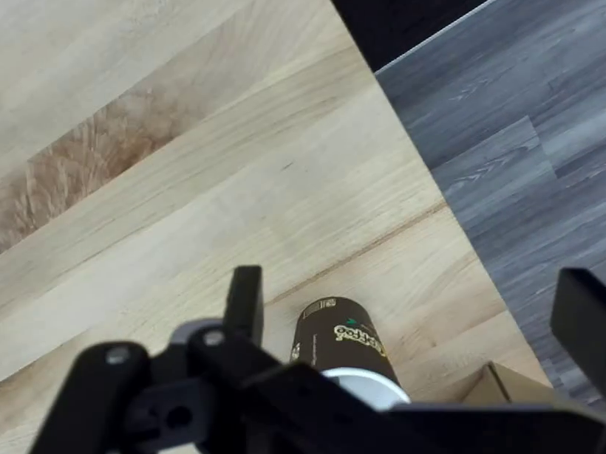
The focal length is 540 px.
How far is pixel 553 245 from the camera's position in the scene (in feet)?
4.662

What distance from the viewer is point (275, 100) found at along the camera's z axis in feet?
1.187

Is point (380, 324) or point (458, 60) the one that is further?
point (458, 60)

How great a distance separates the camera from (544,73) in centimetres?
122.9

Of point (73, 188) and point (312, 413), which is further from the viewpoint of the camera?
point (73, 188)

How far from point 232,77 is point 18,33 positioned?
13.5 cm

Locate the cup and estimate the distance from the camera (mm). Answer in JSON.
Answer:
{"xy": [341, 336], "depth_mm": 362}

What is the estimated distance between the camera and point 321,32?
1.134 ft

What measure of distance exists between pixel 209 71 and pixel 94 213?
134 mm

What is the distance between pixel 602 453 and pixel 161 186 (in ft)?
1.136

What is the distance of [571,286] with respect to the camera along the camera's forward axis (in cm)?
14.9

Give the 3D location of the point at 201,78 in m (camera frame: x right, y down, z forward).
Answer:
(-0.066, -0.097, 0.356)

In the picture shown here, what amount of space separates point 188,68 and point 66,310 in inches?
8.41

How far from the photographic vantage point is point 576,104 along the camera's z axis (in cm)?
125.7

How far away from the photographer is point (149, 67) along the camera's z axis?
0.353 meters

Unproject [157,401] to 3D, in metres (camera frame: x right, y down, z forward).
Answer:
(-0.029, 0.036, 0.110)

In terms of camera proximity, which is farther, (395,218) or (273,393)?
(395,218)

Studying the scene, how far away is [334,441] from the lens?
79mm
